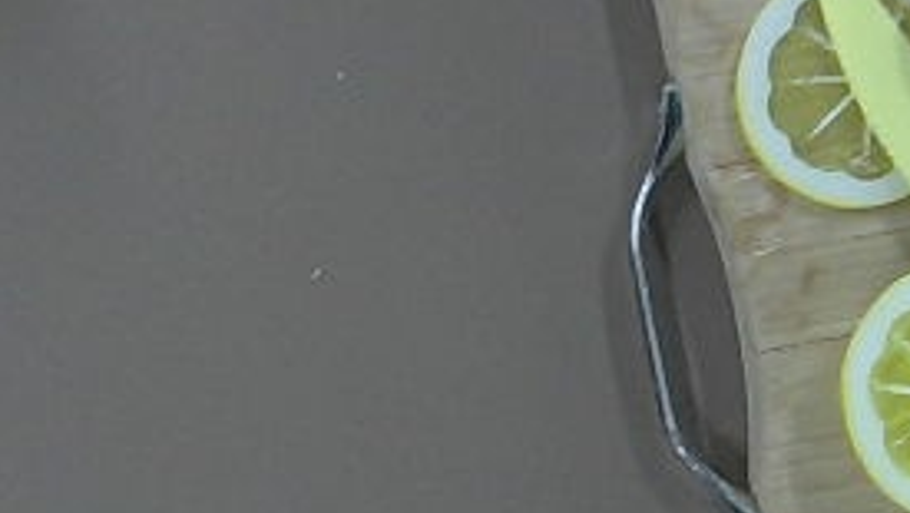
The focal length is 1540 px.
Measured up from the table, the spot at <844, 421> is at 1.6 centimetres.
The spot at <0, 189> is 0.0 centimetres above the table.
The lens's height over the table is 37.1 centimetres.
